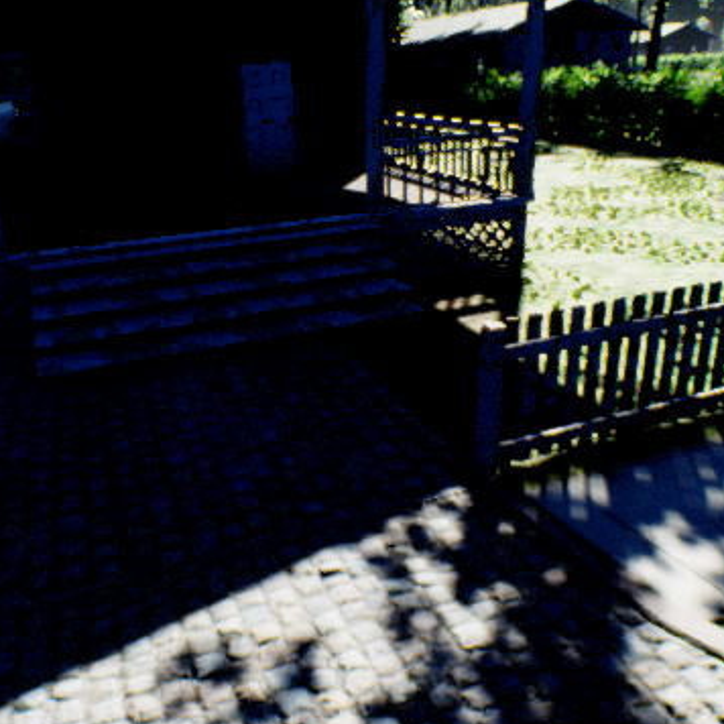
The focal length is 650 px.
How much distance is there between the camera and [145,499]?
4983 mm

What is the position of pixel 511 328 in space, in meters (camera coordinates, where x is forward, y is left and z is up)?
(4.85, -1.05, 0.28)

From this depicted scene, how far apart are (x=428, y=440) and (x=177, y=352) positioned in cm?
293

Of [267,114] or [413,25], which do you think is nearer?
[267,114]

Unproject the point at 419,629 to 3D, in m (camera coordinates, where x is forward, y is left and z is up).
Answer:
(3.96, -0.30, -1.47)

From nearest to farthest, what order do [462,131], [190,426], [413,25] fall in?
[190,426]
[462,131]
[413,25]

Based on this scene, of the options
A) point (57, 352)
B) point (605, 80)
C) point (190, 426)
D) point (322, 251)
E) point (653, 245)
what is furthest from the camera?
point (605, 80)

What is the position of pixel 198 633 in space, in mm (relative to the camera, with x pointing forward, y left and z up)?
(3881, 961, -1527)

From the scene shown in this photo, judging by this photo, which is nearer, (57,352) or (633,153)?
(57,352)

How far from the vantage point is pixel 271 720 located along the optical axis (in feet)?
11.2

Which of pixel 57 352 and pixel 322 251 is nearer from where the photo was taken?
pixel 57 352

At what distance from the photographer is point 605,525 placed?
4727 mm

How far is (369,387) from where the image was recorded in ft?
21.8

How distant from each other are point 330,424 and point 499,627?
2467 millimetres

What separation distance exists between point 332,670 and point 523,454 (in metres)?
2.40

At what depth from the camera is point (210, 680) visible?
11.8 ft

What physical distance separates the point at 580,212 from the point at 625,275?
4163 mm

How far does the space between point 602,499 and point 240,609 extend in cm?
264

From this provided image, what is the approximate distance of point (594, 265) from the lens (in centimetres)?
1035

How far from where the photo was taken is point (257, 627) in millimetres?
3933

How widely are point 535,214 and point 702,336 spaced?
8.36m

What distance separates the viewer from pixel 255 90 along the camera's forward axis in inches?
486

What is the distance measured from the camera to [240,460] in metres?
5.47
